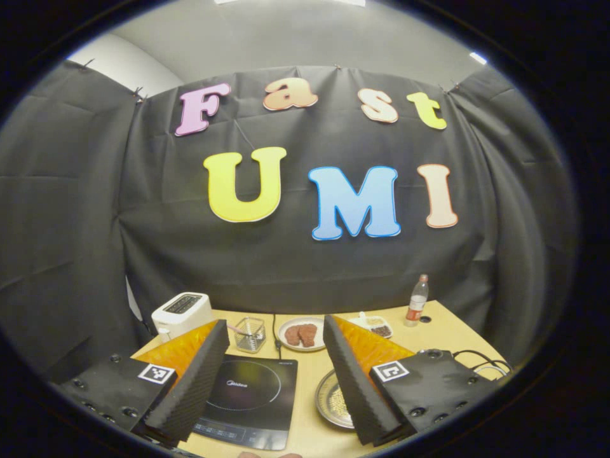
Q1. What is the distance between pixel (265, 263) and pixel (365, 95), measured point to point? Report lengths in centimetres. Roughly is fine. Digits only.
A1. 105

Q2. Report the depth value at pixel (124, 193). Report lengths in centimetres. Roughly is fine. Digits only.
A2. 70

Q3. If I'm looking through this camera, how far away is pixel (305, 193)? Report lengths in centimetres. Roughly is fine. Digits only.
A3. 77

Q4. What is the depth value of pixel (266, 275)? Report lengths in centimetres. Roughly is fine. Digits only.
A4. 80

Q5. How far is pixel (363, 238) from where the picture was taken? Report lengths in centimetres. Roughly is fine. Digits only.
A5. 80

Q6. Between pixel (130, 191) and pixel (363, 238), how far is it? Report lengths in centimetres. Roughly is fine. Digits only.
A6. 111

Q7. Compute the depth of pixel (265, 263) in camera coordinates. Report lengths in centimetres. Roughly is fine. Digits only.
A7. 80

